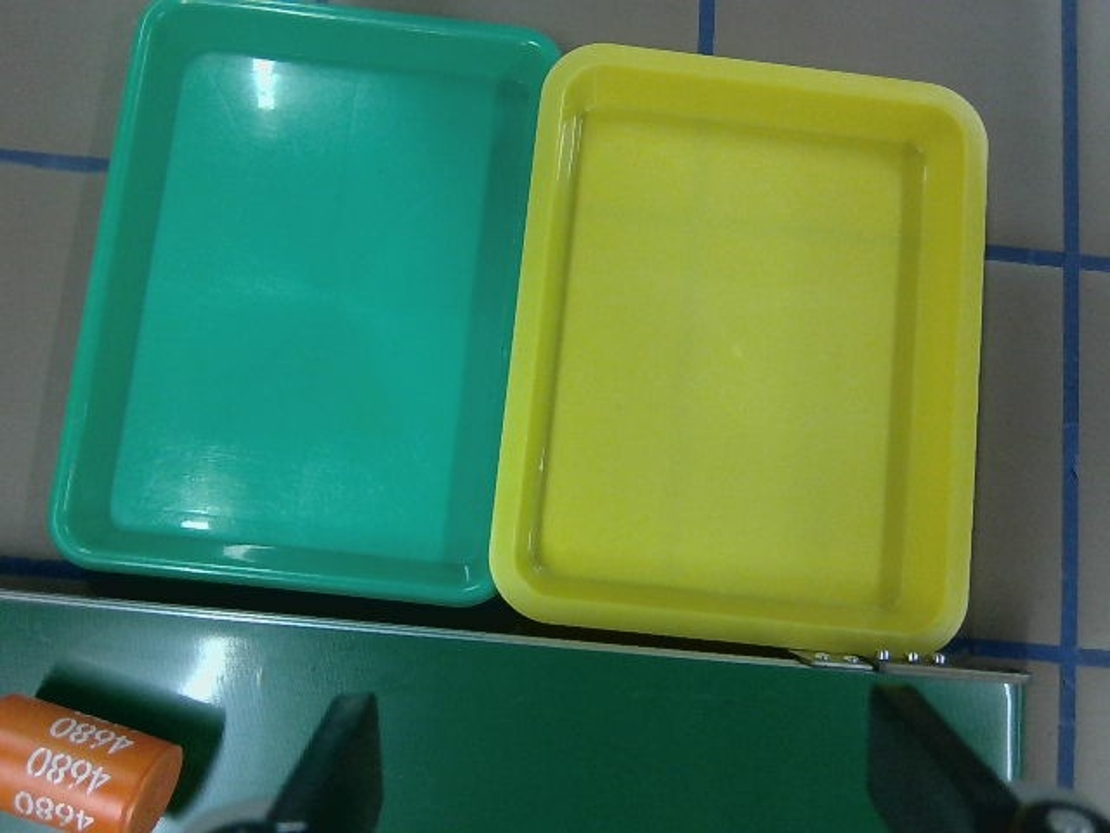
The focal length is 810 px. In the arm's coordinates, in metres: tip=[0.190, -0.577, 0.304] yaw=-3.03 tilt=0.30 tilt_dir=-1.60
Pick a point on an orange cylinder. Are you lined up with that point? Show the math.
Orange cylinder: pixel (78, 773)
Where the gripper would land: (563, 619)
Error right in the picture ≈ -0.217 m
Error up in the picture ≈ -0.059 m
Picture right, in the arm's axes = (cos(yaw), sin(yaw)) = (cos(-3.03), sin(-3.03)) = (-0.994, -0.111)
Picture up, in the arm's axes = (-sin(yaw), cos(yaw)) = (0.111, -0.994)
Move = error right × picture right + error up × picture up = -0.217 × (-0.994, -0.111) + (-0.059) × (0.111, -0.994) = (0.209, 0.083) m
New position = tip + move = (0.190, -0.577) + (0.209, 0.083) = (0.399, -0.494) m
Length of the move = √(0.209² + 0.083²) = 0.225 m
Lined up (within 0.02 m)? 0.225 ≥ 0.02, so no
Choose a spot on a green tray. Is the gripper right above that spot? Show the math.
Green tray: pixel (283, 420)
Where the gripper would land: (563, 619)
Error right in the picture ≈ -0.158 m
Error up in the picture ≈ 0.112 m
Picture right, in the arm's axes = (cos(yaw), sin(yaw)) = (cos(-3.03), sin(-3.03)) = (-0.994, -0.111)
Picture up, in the arm's axes = (-sin(yaw), cos(yaw)) = (0.111, -0.994)
Move = error right × picture right + error up × picture up = -0.158 × (-0.994, -0.111) + 0.112 × (0.111, -0.994) = (0.169, -0.094) m
New position = tip + move = (0.190, -0.577) + (0.169, -0.094) = (0.359, -0.671) m
Length of the move = √(0.169² + (-0.094)²) = 0.193 m
Lined up (within 0.02 m)? 0.193 ≥ 0.02, so no
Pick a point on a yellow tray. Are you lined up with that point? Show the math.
Yellow tray: pixel (737, 443)
Where the gripper would land: (563, 619)
Error right in the picture ≈ 0.104 m
Error up in the picture ≈ 0.096 m
Picture right, in the arm's axes = (cos(yaw), sin(yaw)) = (cos(-3.03), sin(-3.03)) = (-0.994, -0.111)
Picture up, in the arm's axes = (-sin(yaw), cos(yaw)) = (0.111, -0.994)
Move = error right × picture right + error up × picture up = 0.104 × (-0.994, -0.111) + 0.096 × (0.111, -0.994) = (-0.093, -0.107) m
New position = tip + move = (0.190, -0.577) + (-0.093, -0.107) = (0.097, -0.684) m
Length of the move = √((-0.093)² + (-0.107)²) = 0.142 m
Lined up (within 0.02 m)? 0.142 ≥ 0.02, so no
